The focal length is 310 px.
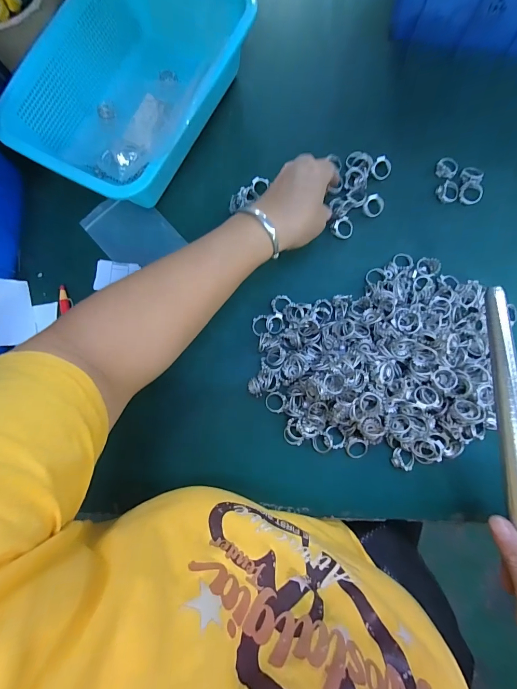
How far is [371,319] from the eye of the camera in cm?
32.0

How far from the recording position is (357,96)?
38.3cm

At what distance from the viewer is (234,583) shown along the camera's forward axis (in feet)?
0.578

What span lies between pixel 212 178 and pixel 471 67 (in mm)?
341

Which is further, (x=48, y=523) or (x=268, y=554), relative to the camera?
(x=268, y=554)

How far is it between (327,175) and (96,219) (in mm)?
273

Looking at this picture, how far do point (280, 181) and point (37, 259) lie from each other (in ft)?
1.000

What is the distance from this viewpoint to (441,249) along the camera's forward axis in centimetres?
35.3

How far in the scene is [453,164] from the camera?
35.5 centimetres

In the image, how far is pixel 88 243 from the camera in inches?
14.71

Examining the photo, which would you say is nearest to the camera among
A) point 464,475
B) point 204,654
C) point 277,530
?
point 204,654

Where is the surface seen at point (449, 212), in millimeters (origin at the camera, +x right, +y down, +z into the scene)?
(215, -149, 355)

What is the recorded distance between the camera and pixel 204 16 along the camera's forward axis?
37.8 centimetres

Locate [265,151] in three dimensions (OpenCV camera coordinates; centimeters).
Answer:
(0.8, -22.8, 37.1)

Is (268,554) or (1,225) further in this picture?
(1,225)

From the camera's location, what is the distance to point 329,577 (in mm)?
211

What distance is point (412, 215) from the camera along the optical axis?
1.179ft

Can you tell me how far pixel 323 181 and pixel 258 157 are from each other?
13.1 centimetres

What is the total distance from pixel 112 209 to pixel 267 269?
20.5 cm

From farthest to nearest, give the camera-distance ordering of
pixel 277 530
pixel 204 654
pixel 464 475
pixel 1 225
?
pixel 1 225 → pixel 464 475 → pixel 277 530 → pixel 204 654

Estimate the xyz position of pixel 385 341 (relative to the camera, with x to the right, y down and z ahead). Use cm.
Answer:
(12.5, -0.3, 30.9)

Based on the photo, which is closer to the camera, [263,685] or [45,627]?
[45,627]

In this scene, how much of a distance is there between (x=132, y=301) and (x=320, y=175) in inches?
7.60
